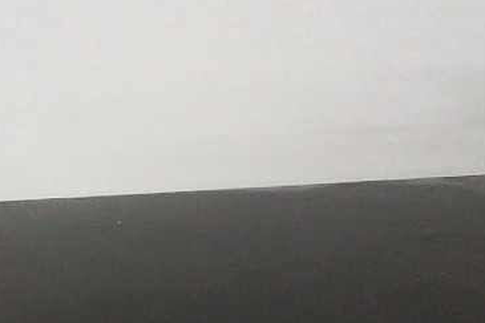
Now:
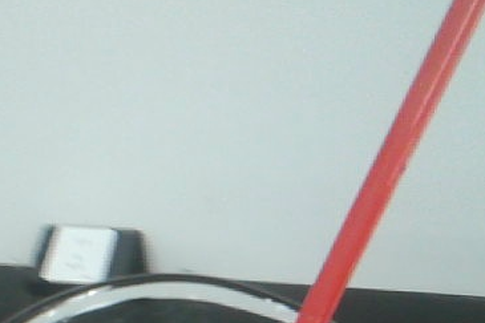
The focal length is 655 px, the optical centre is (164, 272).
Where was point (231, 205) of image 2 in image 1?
[7, 124]
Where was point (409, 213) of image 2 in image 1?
[162, 117]
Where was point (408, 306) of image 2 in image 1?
[171, 200]
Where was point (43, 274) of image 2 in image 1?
out of view
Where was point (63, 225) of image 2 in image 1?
out of view
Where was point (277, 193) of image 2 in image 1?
[47, 108]
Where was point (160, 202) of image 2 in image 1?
out of view
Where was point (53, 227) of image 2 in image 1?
out of view
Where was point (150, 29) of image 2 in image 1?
out of view
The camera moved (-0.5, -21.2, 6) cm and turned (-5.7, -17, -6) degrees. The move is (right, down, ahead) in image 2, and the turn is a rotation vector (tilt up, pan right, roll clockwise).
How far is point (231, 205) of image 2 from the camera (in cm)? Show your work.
In image 1: (7, 124)
Lens distortion: small
With the camera's turn undone = (7, 124) rotated by (5.7, 17, 6) degrees = (222, 52)
Parallax in y = 52 − 205 = -153 px
Pixels from centre = 52 − 272 = -220 px
Depth = (focal length × move down − pixels from centre × move ahead) ÷ parallax = (655 × (-21.2) − (-220) × 6) ÷ (-153) = (-13886 − (-1320)) ÷ (-153) = -12566 ÷ (-153) = 82.1 cm
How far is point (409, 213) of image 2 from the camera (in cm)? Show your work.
In image 1: (162, 117)
Lens distortion: small
With the camera's turn undone = (162, 117) rotated by (5.7, 17, 6) degrees = (387, 48)
Parallax in y = 48 − 213 = -165 px
Pixels from centre = 48 − 272 = -224 px
Depth = (focal length × move down − pixels from centre × move ahead) ÷ parallax = (655 × (-21.2) − (-224) × 6) ÷ (-165) = (-13886 − (-1344)) ÷ (-165) = -12542 ÷ (-165) = 76.0 cm
